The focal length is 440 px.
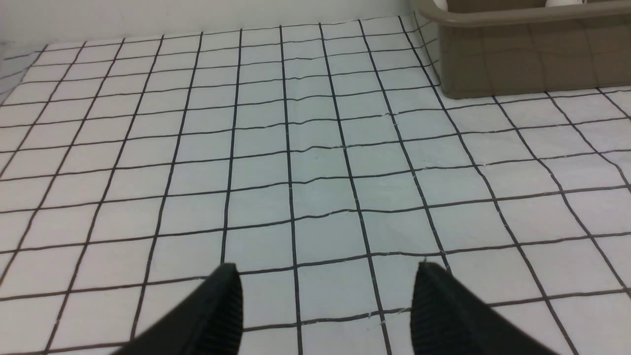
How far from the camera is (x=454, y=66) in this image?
1.258 feet

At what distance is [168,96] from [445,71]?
0.266 m

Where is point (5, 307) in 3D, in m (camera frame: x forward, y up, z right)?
(0.273, -0.076, -0.192)

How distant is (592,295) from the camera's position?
0.260m

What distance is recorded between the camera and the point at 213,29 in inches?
21.66

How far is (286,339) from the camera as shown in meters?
0.249

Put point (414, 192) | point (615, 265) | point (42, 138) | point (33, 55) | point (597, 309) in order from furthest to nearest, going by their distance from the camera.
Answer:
1. point (33, 55)
2. point (42, 138)
3. point (414, 192)
4. point (615, 265)
5. point (597, 309)

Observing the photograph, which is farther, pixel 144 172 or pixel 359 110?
pixel 359 110

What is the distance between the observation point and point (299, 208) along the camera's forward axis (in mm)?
323

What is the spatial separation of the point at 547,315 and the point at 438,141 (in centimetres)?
16.4

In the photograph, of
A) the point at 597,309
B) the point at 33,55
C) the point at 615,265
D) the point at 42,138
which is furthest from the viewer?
the point at 33,55

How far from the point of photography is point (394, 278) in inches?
10.81

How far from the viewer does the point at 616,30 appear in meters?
0.357

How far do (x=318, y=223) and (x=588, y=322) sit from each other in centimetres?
17.0

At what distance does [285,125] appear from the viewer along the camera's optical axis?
39.8 cm

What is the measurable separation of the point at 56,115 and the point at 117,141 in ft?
0.283

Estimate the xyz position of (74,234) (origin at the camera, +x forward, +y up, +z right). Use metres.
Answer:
(0.315, -0.036, -0.171)

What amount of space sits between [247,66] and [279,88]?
0.202 ft

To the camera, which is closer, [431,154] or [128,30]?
[431,154]

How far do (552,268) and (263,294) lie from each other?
17.8 centimetres

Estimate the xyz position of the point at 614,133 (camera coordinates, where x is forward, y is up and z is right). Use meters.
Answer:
(0.363, 0.040, 0.242)

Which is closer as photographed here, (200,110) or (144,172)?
(144,172)

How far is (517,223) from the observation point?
0.989 feet
